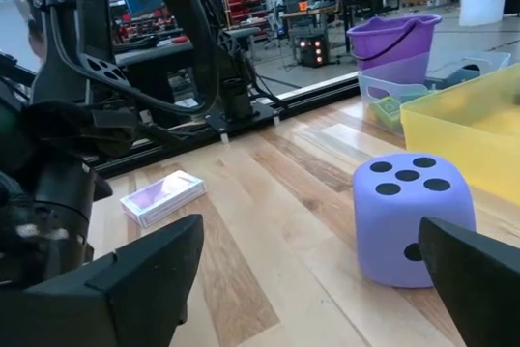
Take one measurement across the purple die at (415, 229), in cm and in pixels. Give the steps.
Actual size ≈ 10.2 cm
Edge pixels: (410, 154), (419, 287)
Size in the image = √((419 - 410)² + (287 - 154)²) = 133 px
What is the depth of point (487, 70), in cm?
54.2
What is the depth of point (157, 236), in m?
0.086
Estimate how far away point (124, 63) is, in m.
0.830
